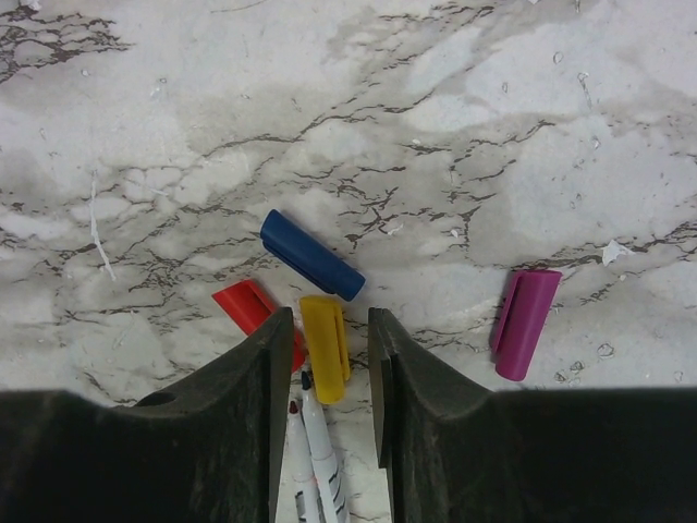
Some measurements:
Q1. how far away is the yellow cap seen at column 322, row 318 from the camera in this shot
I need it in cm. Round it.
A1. 16 centimetres

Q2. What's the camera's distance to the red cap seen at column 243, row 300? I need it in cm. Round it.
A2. 16 centimetres

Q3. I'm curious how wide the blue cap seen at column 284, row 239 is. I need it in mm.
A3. 13 millimetres

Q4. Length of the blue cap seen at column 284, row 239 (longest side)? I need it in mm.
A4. 41 millimetres

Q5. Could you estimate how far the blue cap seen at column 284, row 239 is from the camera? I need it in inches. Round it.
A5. 6 inches

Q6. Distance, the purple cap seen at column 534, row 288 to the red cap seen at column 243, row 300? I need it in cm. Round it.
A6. 10 centimetres

